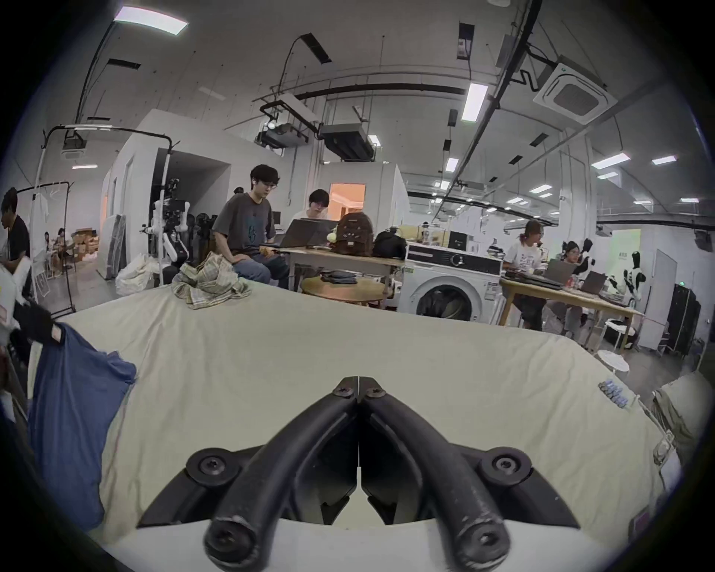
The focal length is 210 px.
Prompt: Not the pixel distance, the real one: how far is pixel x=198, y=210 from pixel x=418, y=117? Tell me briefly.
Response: Around 6.73 m, point to point.

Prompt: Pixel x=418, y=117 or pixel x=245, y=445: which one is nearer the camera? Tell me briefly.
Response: Going with pixel x=245, y=445.

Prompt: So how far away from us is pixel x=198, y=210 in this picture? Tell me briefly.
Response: Somewhere near 4.12 m.

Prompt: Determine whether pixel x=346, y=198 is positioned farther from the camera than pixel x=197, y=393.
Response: yes

